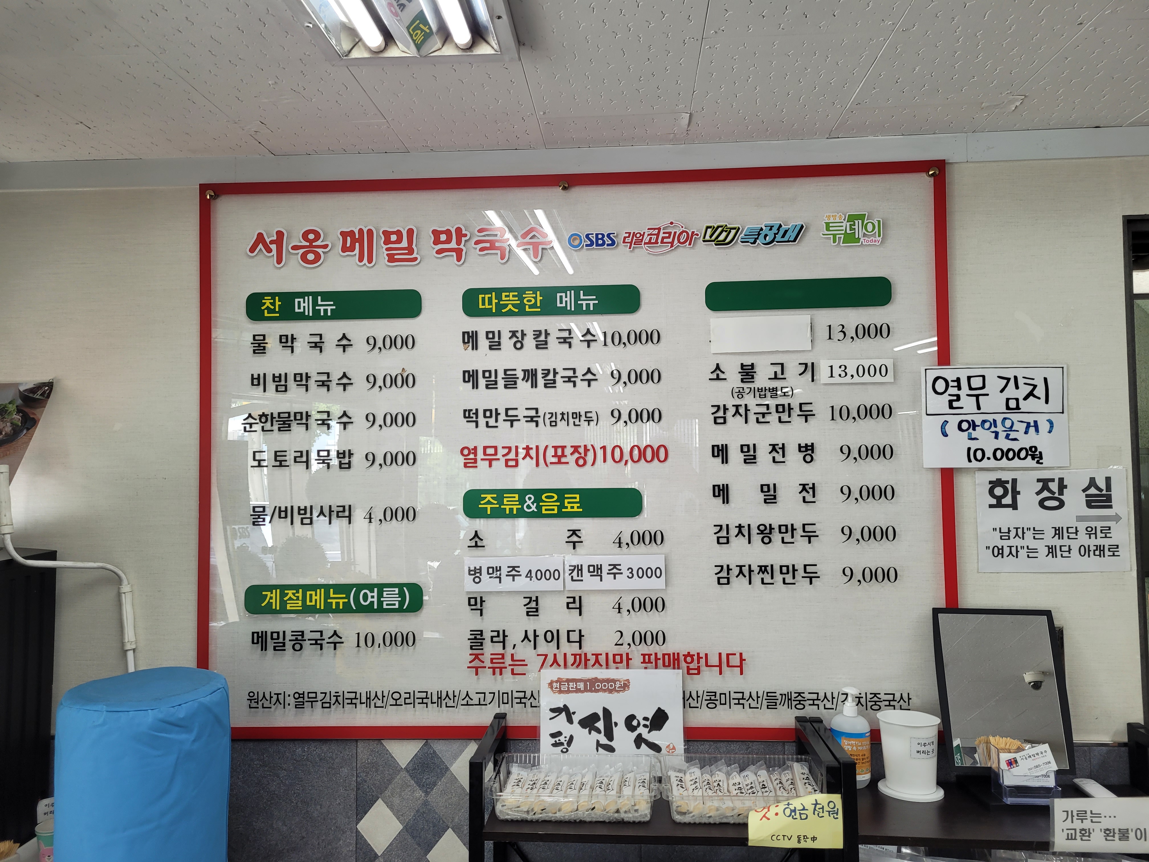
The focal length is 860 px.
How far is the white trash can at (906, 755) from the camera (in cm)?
171.9
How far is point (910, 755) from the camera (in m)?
1.660
